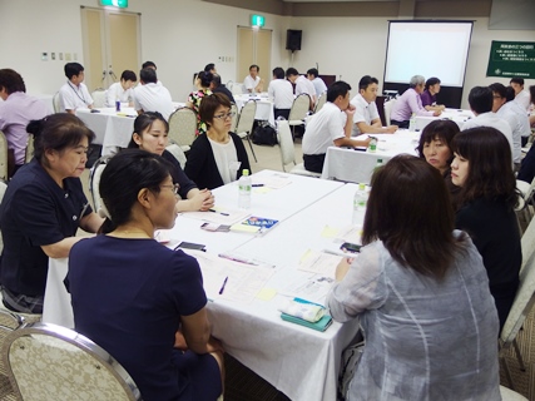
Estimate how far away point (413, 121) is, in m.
5.632
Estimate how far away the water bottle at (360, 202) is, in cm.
239.5
